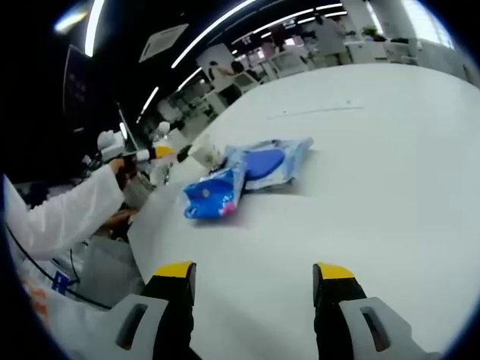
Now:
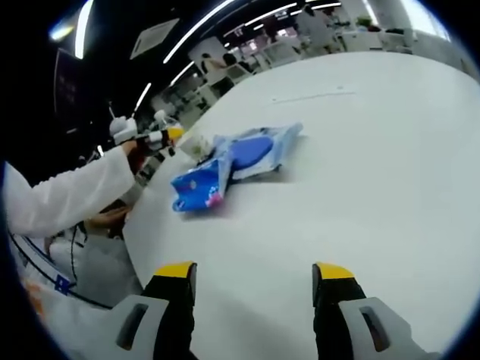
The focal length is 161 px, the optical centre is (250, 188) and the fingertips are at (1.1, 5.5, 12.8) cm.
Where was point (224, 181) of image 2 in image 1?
[238, 191]
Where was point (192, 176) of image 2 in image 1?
[205, 185]
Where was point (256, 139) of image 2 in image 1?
[268, 151]
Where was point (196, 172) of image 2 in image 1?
[209, 181]
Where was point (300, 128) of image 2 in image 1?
[311, 143]
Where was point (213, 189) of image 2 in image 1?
[226, 198]
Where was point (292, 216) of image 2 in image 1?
[303, 226]
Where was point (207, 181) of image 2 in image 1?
[219, 190]
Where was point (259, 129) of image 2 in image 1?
[271, 141]
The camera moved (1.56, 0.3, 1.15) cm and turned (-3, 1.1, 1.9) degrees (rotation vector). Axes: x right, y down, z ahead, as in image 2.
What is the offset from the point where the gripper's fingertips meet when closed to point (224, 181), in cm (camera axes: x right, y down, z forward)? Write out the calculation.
Match in image 1: (238, 191)
Lens distortion: small
Without the rotation = (238, 191) rotated by (3, -1.1, -1.9) degrees = (235, 183)
Disparity in x = 235 - 224 = 11 px
Pixels from centre = 235 - 250 = -15 px
Depth = (focal length * move right - pixels from centre * move ahead) / disparity = (161 * 1.56 - (-15) * 1.15) / 11 = (251.16 - (-17.25)) / 11 = 268.41 / 11 = 24.4 cm
Right of the camera = (x - centre x) * depth / focal length = (224 - 250) * 24.4 / 161 = -3.9 cm
Down from the camera = (y - centre y) * depth / focal length = (181 - 188) * 24.4 / 161 = -1.1 cm
Offset = (right, down, depth) - fingertips = (-3.9, -1.1, 24.4) - (1.1, 5.5, 12.8) = (-5.0, -6.6, 11.6) cm
Between the fingers? no
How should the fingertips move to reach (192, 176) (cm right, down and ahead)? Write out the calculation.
Match in image 1: (205, 185)
Lens distortion: small
Without the rotation = (205, 185) rotated by (3, -1.1, -1.9) degrees = (201, 178)
Disparity in x = 201 - 192 = 9 px, too small to triangulate
Depth by eye ~ 28.1 cm
Right of the camera ~ -10.6 cm
Down from the camera ~ -2.1 cm
Offset = (right, down, depth) - fingertips = (-10.6, -2.1, 28.1) - (1.1, 5.5, 12.8) = (-11.7, -7.6, 15.3) cm
Between the fingers? no
